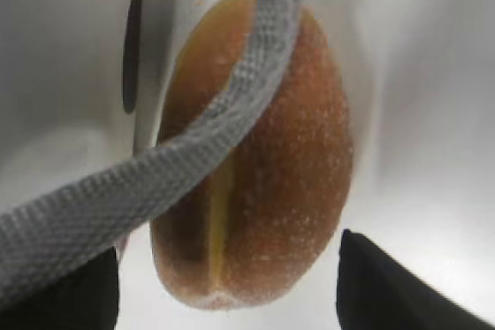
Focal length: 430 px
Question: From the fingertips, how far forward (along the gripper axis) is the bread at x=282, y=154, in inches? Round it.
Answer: Approximately 1 in.

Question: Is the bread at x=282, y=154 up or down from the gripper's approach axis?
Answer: To aim directly at the bread at x=282, y=154, the end effector must shift, in its own frame, up.

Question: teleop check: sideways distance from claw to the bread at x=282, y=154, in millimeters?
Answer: 18 mm right to line up with the bread at x=282, y=154.

